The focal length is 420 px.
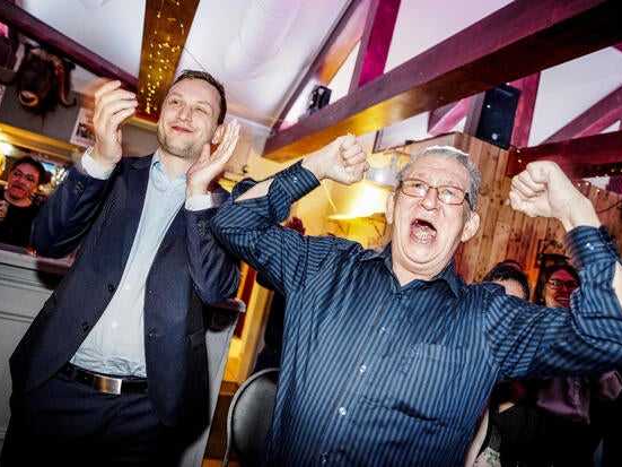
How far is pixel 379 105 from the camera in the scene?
13.2ft

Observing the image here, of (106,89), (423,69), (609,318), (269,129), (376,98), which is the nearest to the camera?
(609,318)

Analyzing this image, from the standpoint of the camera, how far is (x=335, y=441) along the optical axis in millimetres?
1279

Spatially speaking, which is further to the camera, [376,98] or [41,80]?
[41,80]

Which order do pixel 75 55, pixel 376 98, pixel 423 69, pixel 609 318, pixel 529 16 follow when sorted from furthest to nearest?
pixel 75 55
pixel 376 98
pixel 423 69
pixel 529 16
pixel 609 318

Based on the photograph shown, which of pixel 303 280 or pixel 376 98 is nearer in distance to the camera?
pixel 303 280

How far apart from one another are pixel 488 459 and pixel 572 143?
389 cm

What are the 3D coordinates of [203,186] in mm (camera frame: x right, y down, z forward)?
(-405, -180, 1605)

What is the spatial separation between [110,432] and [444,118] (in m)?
6.75

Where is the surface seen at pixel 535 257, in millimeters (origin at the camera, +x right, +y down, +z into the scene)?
(3052, 321, 5591)

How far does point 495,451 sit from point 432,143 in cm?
398

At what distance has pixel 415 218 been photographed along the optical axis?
4.99 ft

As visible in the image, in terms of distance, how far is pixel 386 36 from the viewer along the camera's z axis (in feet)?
14.3

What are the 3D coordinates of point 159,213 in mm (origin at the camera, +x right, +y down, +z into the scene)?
(-636, -86, 1793)

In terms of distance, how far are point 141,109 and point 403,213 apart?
615 cm

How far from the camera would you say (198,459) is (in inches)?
99.0

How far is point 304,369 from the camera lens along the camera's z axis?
1.40m

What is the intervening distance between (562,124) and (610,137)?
301 cm

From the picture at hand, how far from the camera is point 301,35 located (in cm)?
576

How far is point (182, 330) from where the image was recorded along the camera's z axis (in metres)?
1.63

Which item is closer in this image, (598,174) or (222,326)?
(222,326)

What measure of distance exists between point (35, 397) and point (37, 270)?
101 centimetres

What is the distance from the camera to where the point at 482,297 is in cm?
145
